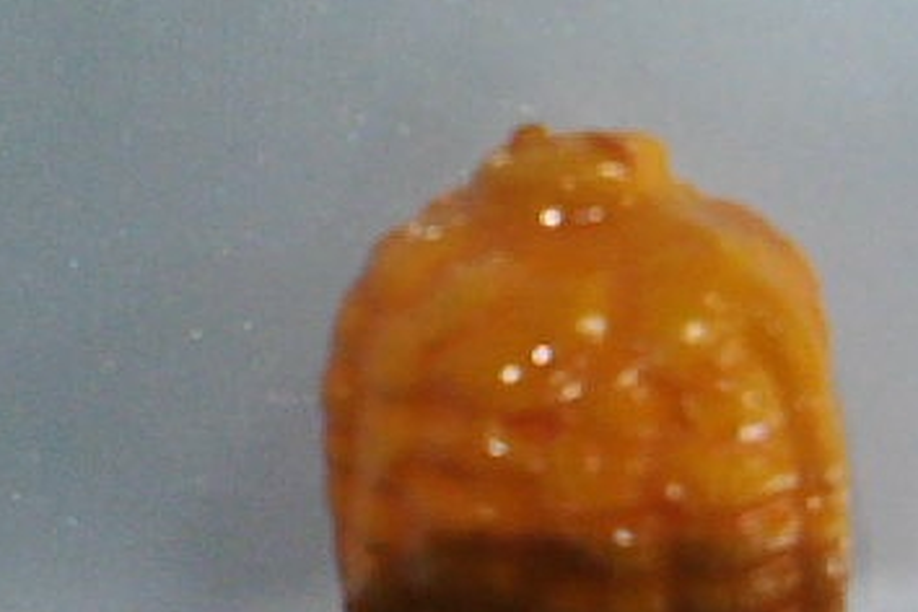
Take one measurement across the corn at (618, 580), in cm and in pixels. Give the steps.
True size ~ 3.9 cm
Edge pixels: (343, 580), (844, 580)
Size in the image = 844 - 343 = 501 px
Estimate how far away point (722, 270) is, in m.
0.09
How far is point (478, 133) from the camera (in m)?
0.12
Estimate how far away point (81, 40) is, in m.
0.12
